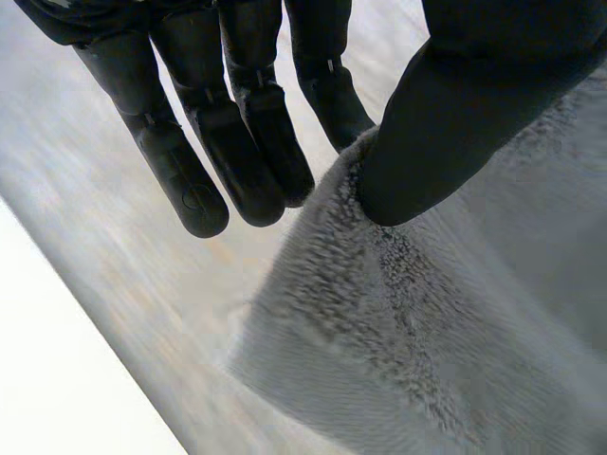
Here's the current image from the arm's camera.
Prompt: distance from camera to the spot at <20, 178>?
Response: 681 mm

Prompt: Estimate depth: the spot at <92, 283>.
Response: 602 mm

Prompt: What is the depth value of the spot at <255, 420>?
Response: 505 mm

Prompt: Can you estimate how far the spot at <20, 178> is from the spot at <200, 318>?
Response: 452 mm

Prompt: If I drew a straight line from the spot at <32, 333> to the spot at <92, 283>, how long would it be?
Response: 105 mm

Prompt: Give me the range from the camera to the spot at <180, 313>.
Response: 564 mm

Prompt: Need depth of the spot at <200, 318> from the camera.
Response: 556 mm

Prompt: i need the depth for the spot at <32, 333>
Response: 530 mm

